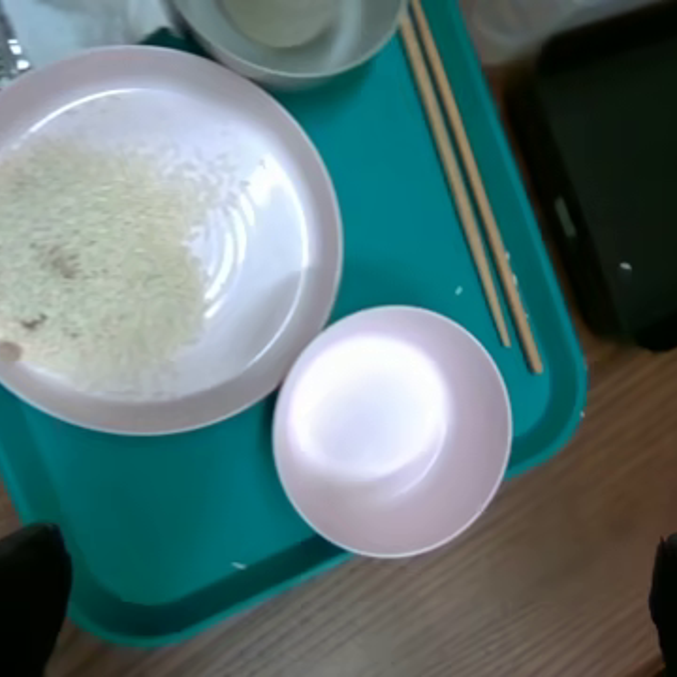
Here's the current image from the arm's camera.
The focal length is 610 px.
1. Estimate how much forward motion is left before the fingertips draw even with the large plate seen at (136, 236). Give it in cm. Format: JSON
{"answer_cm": 22.1}
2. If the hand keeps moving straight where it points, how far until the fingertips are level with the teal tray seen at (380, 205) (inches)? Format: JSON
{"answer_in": 10.6}
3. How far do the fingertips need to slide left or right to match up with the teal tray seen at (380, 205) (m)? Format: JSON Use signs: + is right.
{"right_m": 0.010}
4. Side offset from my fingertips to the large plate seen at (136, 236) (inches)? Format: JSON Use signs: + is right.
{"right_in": -4.4}
